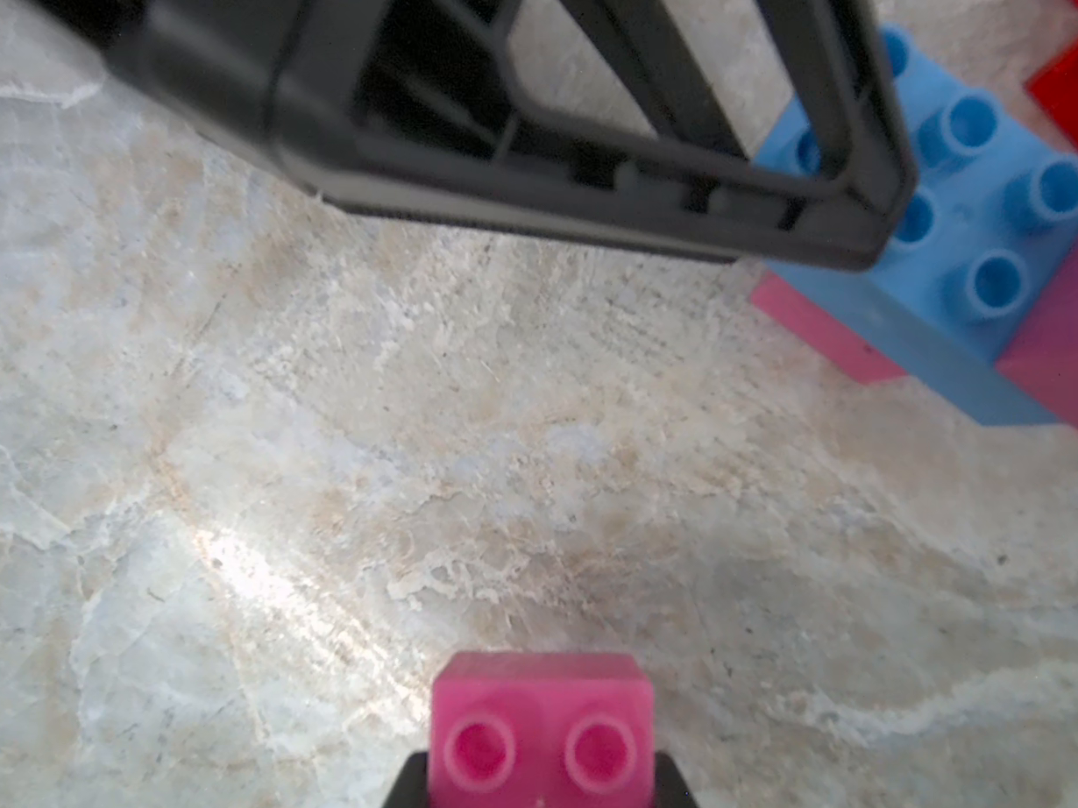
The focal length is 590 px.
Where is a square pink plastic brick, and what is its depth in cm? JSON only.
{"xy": [542, 735], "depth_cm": 8.6}
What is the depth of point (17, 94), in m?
0.141
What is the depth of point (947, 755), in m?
0.130
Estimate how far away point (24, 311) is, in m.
0.141
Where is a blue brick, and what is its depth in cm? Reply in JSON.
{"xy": [1003, 205], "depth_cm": 9.2}
